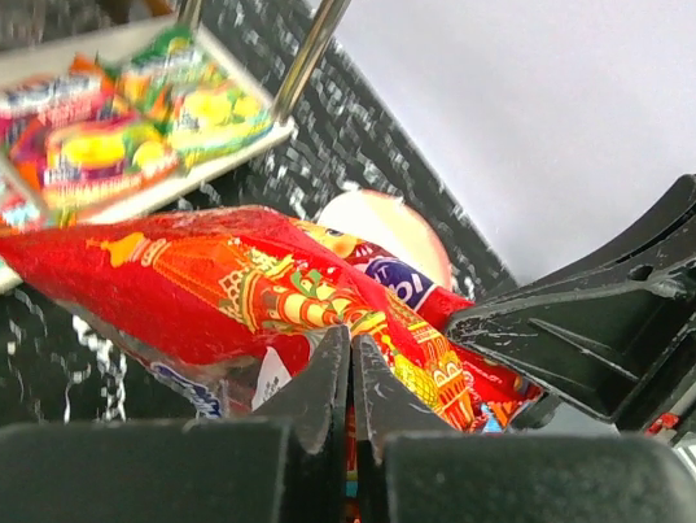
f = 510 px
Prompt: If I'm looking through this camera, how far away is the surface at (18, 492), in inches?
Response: 1.2 in.

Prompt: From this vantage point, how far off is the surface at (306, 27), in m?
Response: 0.868 m.

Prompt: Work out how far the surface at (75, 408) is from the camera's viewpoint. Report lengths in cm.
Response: 43.0 cm.

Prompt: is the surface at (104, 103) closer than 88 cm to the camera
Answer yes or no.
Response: Yes.

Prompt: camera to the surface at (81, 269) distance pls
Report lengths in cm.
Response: 17.1 cm.

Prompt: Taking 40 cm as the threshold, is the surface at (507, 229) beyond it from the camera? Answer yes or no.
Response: Yes.

